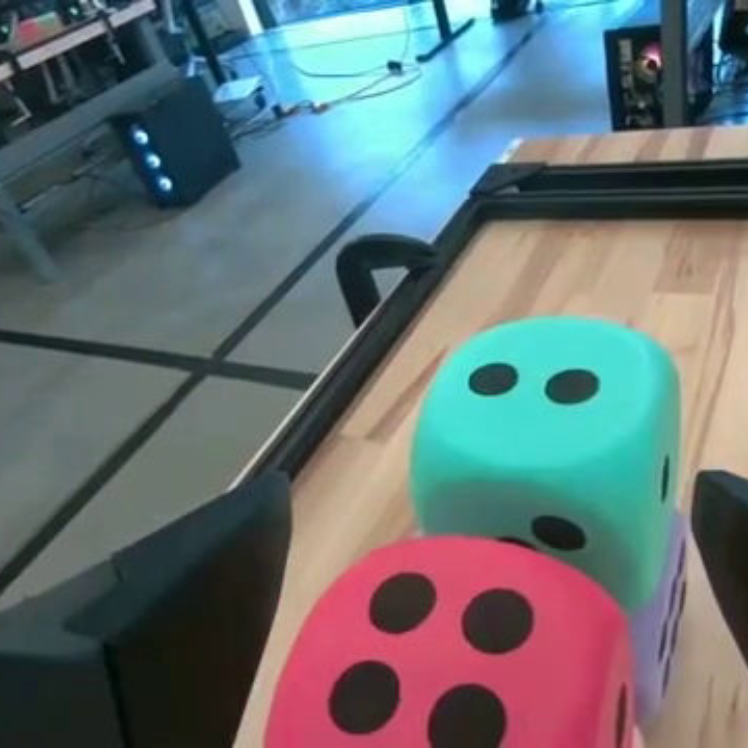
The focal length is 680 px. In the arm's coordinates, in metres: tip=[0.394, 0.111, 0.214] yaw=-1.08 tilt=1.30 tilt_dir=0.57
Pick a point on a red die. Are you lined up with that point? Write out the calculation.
Red die: at (458, 645)
Where the gripper would land if it went straight down: (561, 698)
Offset right in the image ~ -0.023 m
Offset up in the image ~ 0.014 m
Image right, in the arm's axes = (cos(yaw), sin(yaw)) = (cos(-1.08), sin(-1.08)) = (0.471, -0.882)
Image up, in the arm's axes = (-sin(yaw), cos(yaw)) = (0.882, 0.471)
Move = offset right * image right + offset up * image up = -0.023 * (0.471, -0.882) + 0.014 * (0.882, 0.471) = (0.002, 0.027) m
New position = tip + move = (0.394, 0.111) + (0.002, 0.027) = (0.396, 0.138) m
Length of the move = sqrt(0.002**2 + 0.027**2) = 0.027 m
Lined up (within 0.02 m)? 0.027 >= 0.02, so no
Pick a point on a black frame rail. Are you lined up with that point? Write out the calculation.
Black frame rail: at (393, 331)
Where the gripper would land if it went straight down: (561, 698)
Offset right in the image ~ -0.102 m
Offset up in the image ~ 0.387 m
Image right, in the arm's axes = (cos(yaw), sin(yaw)) = (cos(-1.08), sin(-1.08)) = (0.471, -0.882)
Image up, in the arm's axes = (-sin(yaw), cos(yaw)) = (0.882, 0.471)
Move = offset right * image right + offset up * image up = -0.102 * (0.471, -0.882) + 0.387 * (0.882, 0.471) = (0.293, 0.272) m
New position = tip + move = (0.394, 0.111) + (0.293, 0.272) = (0.687, 0.383) m
Length of the move = sqrt(0.293**2 + 0.272**2) = 0.400 m
Lined up (within 0.02 m)? 0.400 >= 0.02, so no
